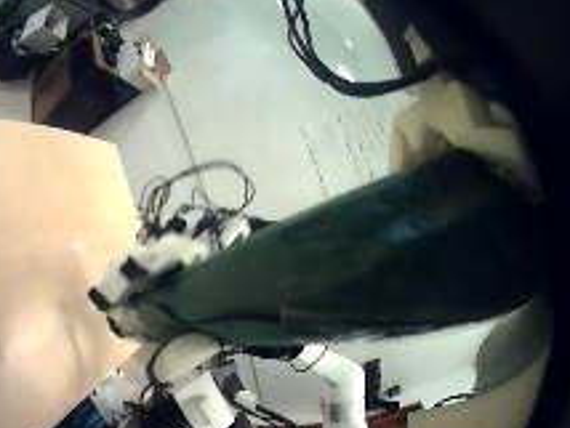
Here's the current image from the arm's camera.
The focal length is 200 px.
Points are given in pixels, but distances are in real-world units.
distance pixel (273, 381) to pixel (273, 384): 27 millimeters
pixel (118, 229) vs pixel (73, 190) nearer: Pixel (73, 190)
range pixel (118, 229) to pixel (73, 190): 202 millimeters
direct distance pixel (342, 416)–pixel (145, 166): 1444 millimeters
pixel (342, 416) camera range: 231 millimeters
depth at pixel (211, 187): 1098 millimeters
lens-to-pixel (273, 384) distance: 1081 millimeters
